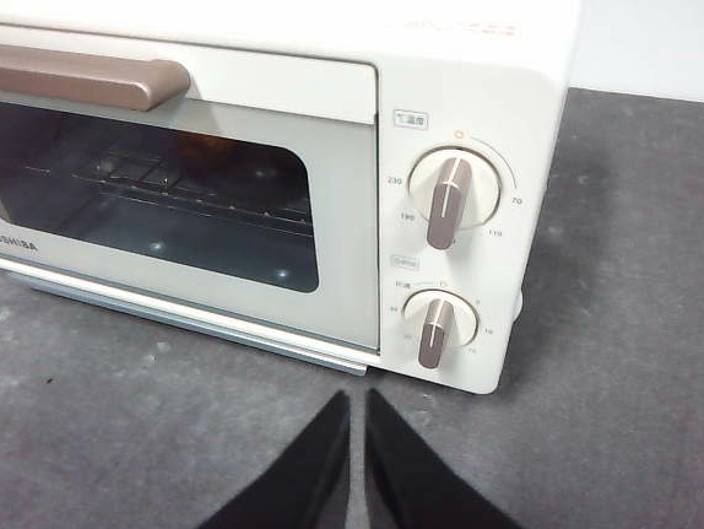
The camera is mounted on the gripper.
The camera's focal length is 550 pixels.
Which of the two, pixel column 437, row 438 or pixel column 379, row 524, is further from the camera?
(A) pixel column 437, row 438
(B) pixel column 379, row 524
A
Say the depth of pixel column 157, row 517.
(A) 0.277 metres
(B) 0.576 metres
A
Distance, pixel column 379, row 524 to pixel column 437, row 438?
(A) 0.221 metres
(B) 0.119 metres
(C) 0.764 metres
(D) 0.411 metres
A
